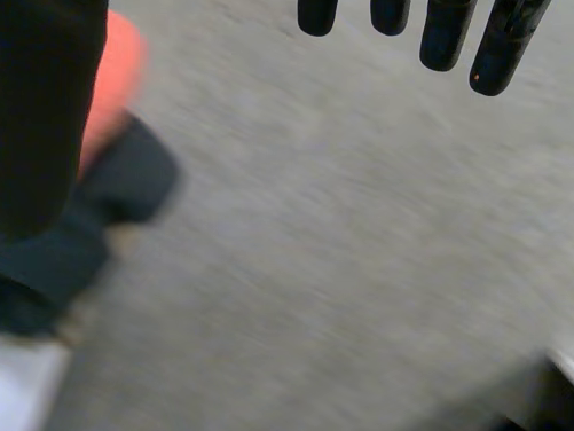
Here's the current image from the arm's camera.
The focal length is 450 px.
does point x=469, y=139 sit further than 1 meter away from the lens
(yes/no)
No
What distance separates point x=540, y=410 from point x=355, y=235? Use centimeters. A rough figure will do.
Roughly 76 centimeters.
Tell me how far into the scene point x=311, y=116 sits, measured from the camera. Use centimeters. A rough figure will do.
Roughly 68 centimeters.
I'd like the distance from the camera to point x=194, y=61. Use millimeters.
That's 621 millimeters.
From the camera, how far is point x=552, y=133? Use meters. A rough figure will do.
0.75 meters from the camera.
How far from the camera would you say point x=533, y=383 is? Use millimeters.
1070 millimeters from the camera.
